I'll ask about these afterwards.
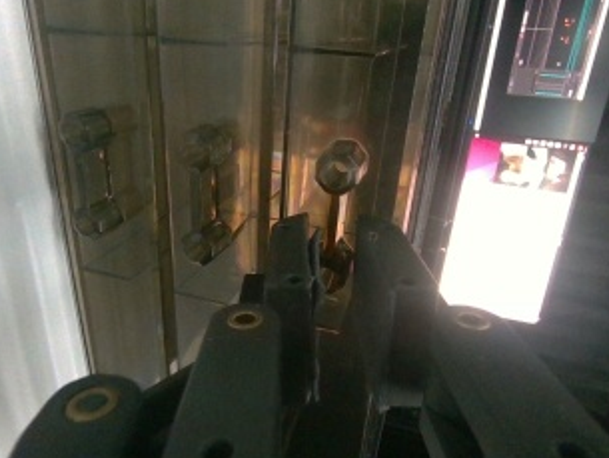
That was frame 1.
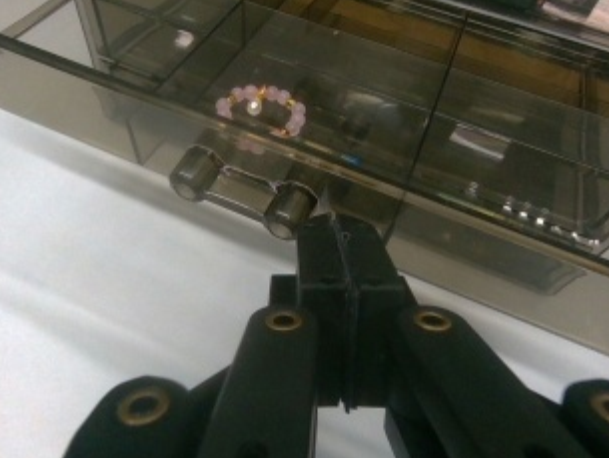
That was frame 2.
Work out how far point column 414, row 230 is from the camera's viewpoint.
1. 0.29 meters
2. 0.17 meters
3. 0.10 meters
3. 0.10 meters
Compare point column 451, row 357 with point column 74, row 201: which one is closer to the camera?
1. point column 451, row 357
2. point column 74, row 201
1. point column 451, row 357
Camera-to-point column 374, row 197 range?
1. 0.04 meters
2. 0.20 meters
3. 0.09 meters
3. 0.09 meters
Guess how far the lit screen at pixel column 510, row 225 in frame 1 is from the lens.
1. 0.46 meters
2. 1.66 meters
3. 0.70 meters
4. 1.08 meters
2. 1.66 meters
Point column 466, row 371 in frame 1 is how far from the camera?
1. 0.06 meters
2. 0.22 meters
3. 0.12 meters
1. 0.06 meters
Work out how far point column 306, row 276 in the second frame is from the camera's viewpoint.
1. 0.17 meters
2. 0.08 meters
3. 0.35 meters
2. 0.08 meters
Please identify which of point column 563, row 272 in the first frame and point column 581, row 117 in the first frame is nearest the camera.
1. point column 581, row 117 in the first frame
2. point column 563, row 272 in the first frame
1. point column 581, row 117 in the first frame
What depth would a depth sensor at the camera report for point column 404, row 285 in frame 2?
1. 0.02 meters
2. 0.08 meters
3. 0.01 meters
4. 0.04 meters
2. 0.08 meters
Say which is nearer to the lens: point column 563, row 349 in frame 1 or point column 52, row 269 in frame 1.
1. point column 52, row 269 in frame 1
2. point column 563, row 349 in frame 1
1. point column 52, row 269 in frame 1
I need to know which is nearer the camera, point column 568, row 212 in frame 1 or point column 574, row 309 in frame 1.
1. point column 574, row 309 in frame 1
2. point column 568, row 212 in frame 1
2. point column 568, row 212 in frame 1
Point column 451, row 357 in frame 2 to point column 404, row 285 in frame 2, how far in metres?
0.02 meters
